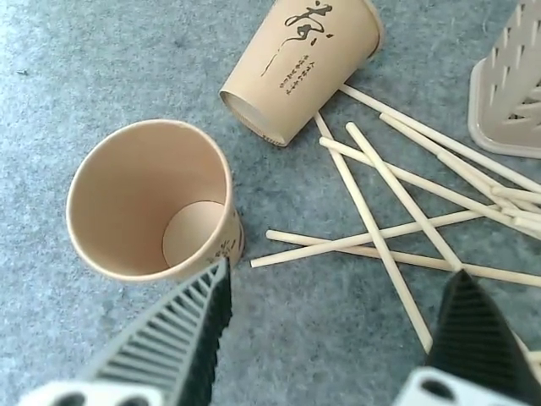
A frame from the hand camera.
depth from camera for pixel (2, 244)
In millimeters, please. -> 251 millimeters
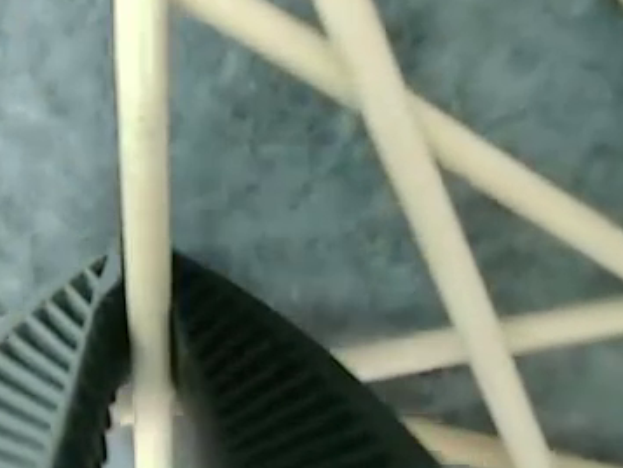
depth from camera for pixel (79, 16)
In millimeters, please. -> 111 millimeters
